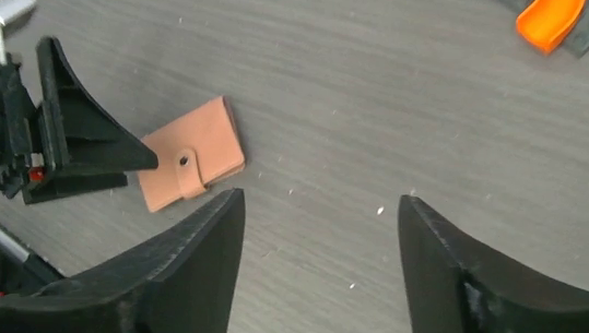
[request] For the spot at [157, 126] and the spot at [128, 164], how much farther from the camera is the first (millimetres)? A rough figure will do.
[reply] Estimated 113 millimetres.
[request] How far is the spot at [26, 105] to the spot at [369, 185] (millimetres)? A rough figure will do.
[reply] My estimate is 260 millimetres.
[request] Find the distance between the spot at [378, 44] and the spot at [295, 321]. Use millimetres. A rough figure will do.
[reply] roughly 243 millimetres
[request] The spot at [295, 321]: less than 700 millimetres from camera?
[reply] Yes
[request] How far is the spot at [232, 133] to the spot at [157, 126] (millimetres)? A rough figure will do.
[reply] Roughly 104 millimetres.
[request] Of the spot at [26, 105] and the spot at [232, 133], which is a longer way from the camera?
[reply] The spot at [232, 133], it's more distant.
